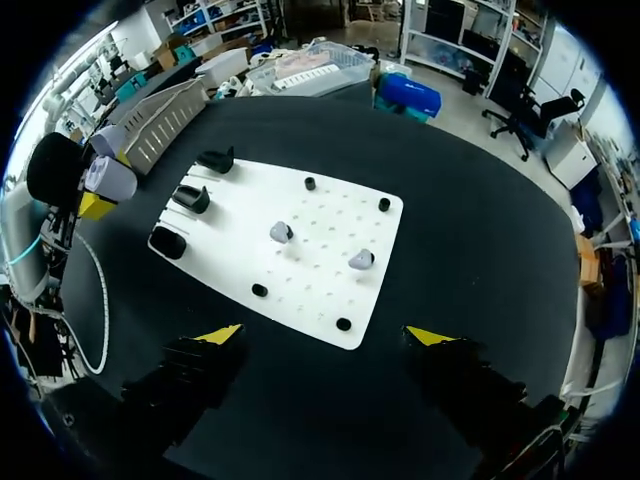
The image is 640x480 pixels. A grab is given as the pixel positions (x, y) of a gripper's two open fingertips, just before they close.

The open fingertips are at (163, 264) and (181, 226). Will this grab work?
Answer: Yes

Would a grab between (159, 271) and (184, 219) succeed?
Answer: Yes

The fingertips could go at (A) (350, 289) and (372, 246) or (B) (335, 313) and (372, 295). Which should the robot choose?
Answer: A

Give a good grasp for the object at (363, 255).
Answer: [[347, 252], [372, 284]]

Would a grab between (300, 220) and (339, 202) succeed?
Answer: No

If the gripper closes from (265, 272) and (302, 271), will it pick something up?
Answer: No

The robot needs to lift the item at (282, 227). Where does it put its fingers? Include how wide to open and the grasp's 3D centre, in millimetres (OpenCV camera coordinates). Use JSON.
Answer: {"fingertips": [[267, 242], [303, 240]], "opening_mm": 35, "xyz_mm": [-37, -9, 194]}

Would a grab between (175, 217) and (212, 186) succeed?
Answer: Yes

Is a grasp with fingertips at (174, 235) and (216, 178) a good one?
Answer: No

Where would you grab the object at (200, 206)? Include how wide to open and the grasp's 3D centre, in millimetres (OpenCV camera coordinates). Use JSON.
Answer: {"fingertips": [[185, 227], [207, 181]], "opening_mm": 67, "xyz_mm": [-158, -59, 222]}

